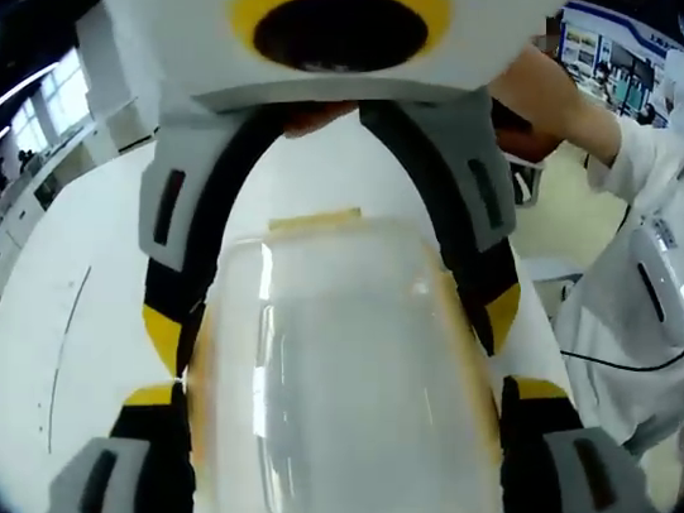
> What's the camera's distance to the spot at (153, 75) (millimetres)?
2398 mm
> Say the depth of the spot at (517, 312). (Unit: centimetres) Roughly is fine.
20 cm
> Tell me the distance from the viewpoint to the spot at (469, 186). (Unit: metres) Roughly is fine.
0.08 m
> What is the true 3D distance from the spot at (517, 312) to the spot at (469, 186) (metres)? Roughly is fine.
0.18 m
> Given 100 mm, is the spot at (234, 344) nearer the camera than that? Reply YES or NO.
NO
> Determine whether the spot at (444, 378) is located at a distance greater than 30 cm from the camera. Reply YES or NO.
NO
